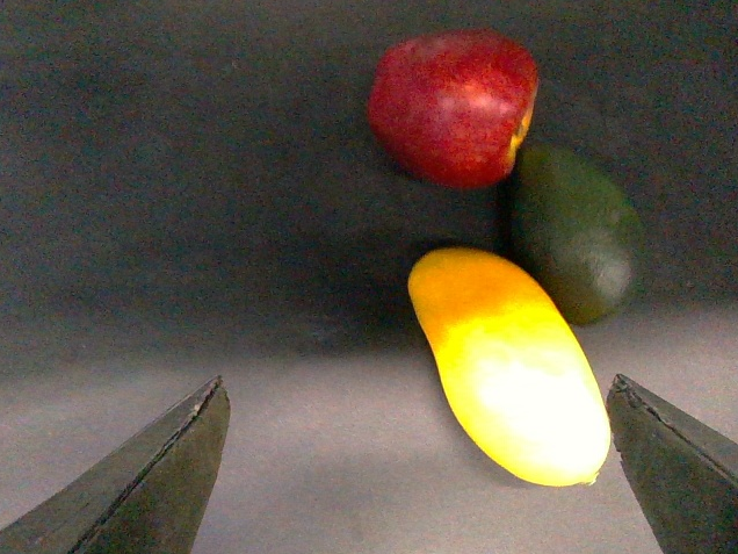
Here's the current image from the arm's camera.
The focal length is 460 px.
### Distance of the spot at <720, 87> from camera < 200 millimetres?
No

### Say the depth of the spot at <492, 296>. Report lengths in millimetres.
203 millimetres

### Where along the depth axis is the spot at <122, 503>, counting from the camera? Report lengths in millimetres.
64 millimetres

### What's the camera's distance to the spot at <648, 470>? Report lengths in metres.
0.086 metres

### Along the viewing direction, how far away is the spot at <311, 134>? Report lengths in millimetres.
274 millimetres

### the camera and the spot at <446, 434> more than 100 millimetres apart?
Yes

